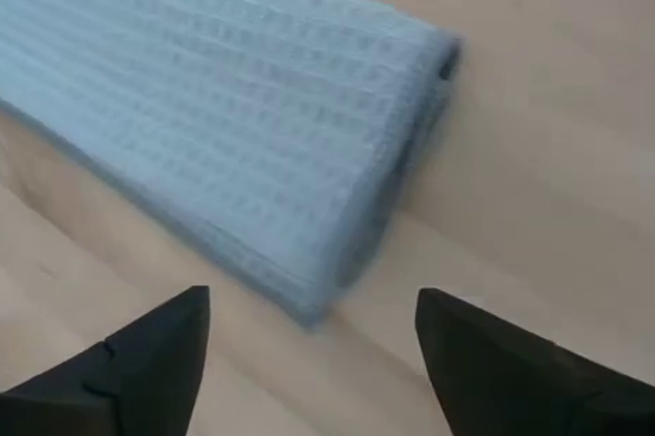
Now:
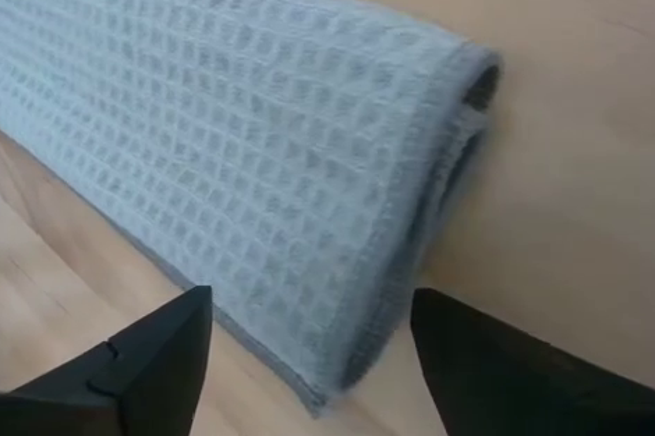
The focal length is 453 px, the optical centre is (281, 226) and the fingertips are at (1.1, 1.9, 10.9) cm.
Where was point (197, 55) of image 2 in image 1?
[222, 31]
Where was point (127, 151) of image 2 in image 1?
[143, 114]
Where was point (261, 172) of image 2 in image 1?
[274, 126]
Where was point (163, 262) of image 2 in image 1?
[177, 210]
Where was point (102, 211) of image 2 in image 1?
[116, 170]
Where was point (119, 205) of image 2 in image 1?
[134, 161]
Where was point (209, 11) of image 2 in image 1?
out of view
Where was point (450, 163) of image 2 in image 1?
[429, 116]
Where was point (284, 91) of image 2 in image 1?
[303, 61]
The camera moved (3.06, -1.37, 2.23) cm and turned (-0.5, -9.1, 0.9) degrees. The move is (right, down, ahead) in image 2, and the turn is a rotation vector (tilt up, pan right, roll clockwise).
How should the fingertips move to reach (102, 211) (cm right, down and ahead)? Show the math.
Same point in image 1: (116, 170)
Lens distortion: small
Corrected for the turn = (116, 170) rotated by (0.5, 9.1, -0.9) degrees = (193, 170)
Disparity in x = 193 - 102 = 91 px
Pixels from centre = 193 - 281 = -88 px
Depth = (focal length × move right - pixels from centre × move ahead) / disparity = (453 × 3.06 - (-88) × 2.23) / 91 = (1386.18 - (-196.24)) / 91 = 1582.42 / 91 = 17.4 cm
Right of the camera = (x - centre x) × depth / focal length = (102 - 281) × 17.4 / 453 = -6.9 cm
Down from the camera = (y - centre y) × depth / focal length = (211 - 226) × 17.4 / 453 = -0.6 cm
From the fingertips = (right, down, depth) - fingertips = (-6.9, -0.6, 17.4) - (1.1, 1.9, 10.9) = (-8.0, -2.5, 6.5) cm
Would the fingertips close on that exact spot? no
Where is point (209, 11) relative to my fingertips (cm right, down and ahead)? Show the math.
Same point in image 1: out of view, so can't triangulate
Depth ≈ 12.2 cm
Right of the camera = (x - centre x) × depth / focal length = (209 - 281) × 12.2 / 453 = -1.9 cm
Down from the camera = (y - centre y) × depth / focal length = (11 - 226) × 12.2 / 453 = -5.8 cm
From the fingertips = (right, down, depth) - fingertips = (-1.9, -5.8, 12.2) - (1.1, 1.9, 10.9) = (-3.0, -7.7, 1.3) cm
Would the fingertips close on that exact spot? no
